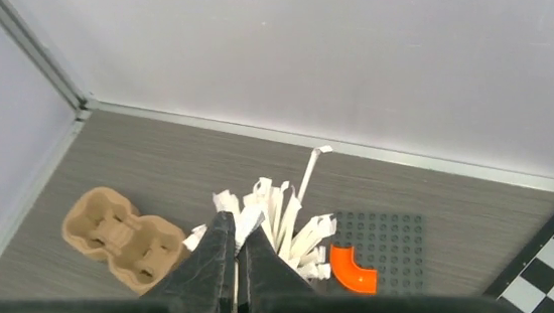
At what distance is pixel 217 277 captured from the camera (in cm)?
8.9

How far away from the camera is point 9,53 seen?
768mm

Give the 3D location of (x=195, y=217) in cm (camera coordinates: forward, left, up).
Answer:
(71.4, 13.5, -10.2)

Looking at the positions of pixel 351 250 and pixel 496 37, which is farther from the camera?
pixel 351 250

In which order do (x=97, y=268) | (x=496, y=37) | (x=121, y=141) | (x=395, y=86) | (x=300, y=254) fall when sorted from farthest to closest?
(x=121, y=141), (x=97, y=268), (x=395, y=86), (x=496, y=37), (x=300, y=254)

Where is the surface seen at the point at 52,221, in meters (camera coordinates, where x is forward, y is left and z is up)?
(0.757, 0.406, -0.119)

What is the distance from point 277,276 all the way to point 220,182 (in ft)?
2.170

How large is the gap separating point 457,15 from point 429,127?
7.97 inches

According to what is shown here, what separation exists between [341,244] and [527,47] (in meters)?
0.337

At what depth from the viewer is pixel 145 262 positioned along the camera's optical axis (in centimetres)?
64.6

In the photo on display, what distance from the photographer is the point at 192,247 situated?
1.454ft

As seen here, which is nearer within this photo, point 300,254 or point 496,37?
point 300,254

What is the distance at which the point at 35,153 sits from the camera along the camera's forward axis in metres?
0.855

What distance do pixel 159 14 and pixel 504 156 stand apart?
1.796ft

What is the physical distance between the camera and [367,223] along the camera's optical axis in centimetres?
65.3

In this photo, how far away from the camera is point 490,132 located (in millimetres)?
630

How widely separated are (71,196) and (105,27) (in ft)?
1.027

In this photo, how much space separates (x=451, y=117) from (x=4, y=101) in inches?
30.14

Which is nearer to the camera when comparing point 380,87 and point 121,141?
point 380,87

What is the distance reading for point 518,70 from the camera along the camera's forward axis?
1.736 ft

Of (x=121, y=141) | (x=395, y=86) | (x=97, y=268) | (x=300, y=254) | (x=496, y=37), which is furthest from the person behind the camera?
(x=121, y=141)

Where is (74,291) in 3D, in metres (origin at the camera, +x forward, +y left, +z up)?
(0.685, 0.334, -0.222)

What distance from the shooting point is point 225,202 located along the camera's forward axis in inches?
18.45
